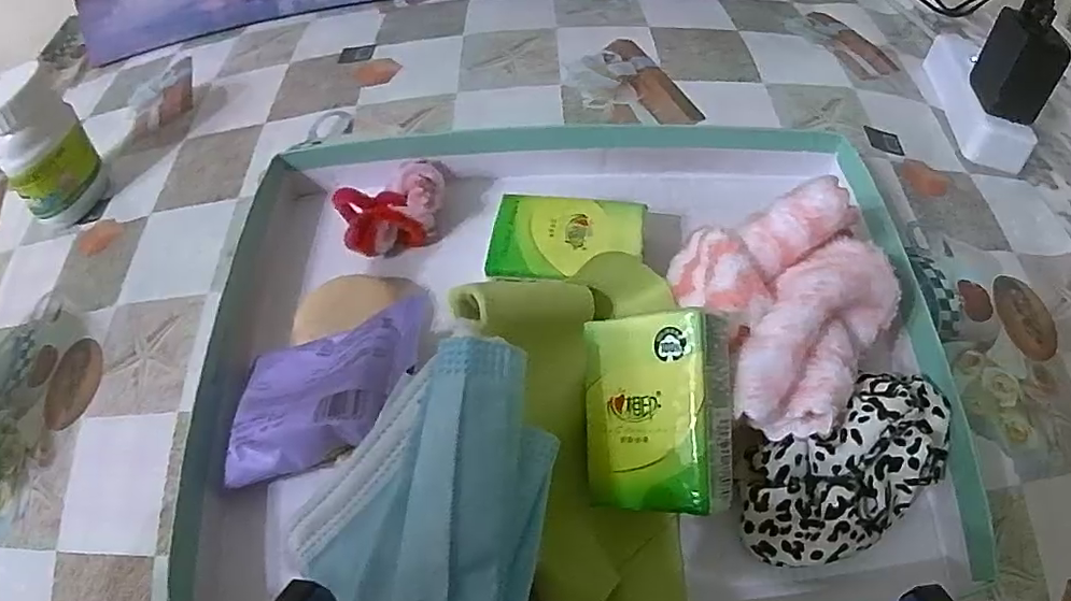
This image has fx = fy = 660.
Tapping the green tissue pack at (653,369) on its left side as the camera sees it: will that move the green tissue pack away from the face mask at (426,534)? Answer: yes
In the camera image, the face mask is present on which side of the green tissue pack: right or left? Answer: left
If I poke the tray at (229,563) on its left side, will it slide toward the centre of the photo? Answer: yes
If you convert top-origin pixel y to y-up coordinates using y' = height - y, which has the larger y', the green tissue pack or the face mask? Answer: the green tissue pack
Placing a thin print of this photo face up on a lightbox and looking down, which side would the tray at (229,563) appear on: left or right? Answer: left
